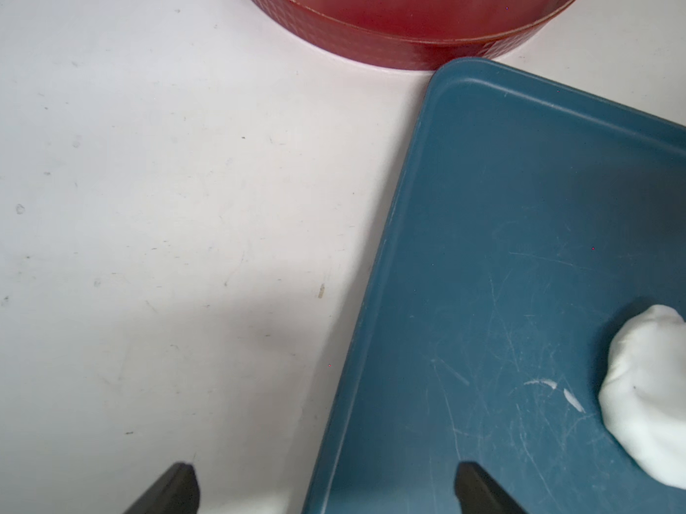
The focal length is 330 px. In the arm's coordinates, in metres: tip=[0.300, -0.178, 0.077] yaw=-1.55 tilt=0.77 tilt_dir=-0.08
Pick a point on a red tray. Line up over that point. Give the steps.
Red tray: at (448, 27)
Spot straight below the gripper: (317, 446)
Error right in the picture ≈ 0.090 m
Error up in the picture ≈ 0.249 m
Picture right, in the arm's axes = (cos(yaw), sin(yaw)) = (cos(-1.55), sin(-1.55)) = (0.021, -1.000)
Picture up, in the arm's axes = (-sin(yaw), cos(yaw)) = (1.000, 0.021)
Move = error right * picture right + error up * picture up = 0.090 * (0.021, -1.000) + 0.249 * (1.000, 0.021) = (0.251, -0.085) m
Goal = tip + move = (0.300, -0.178) + (0.251, -0.085) = (0.551, -0.263) m
Distance to move = sqrt(0.251^2 + (-0.085)^2) = 0.265 m
Lined up already (within 0.02 m)? 0.265 >= 0.02, so no
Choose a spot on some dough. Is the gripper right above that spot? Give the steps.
Dough: at (667, 412)
Spot straight below the gripper: (317, 446)
Error right in the picture ≈ 0.164 m
Error up in the picture ≈ 0.012 m
Picture right, in the arm's axes = (cos(yaw), sin(yaw)) = (cos(-1.55), sin(-1.55)) = (0.021, -1.000)
Picture up, in the arm's axes = (-sin(yaw), cos(yaw)) = (1.000, 0.021)
Move = error right * picture right + error up * picture up = 0.164 * (0.021, -1.000) + 0.012 * (1.000, 0.021) = (0.015, -0.164) m
Goal = tip + move = (0.300, -0.178) + (0.015, -0.164) = (0.315, -0.342) m
Distance to move = sqrt(0.015^2 + (-0.164)^2) = 0.165 m
Lined up (within 0.02 m)? 0.165 >= 0.02, so no
